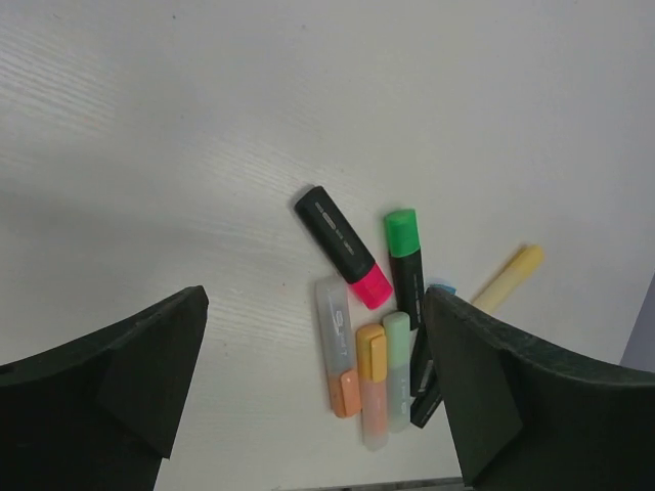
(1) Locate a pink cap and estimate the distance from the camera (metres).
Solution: (x=374, y=286), 0.298 m
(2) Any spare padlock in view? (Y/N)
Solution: N.
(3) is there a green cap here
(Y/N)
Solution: Y.
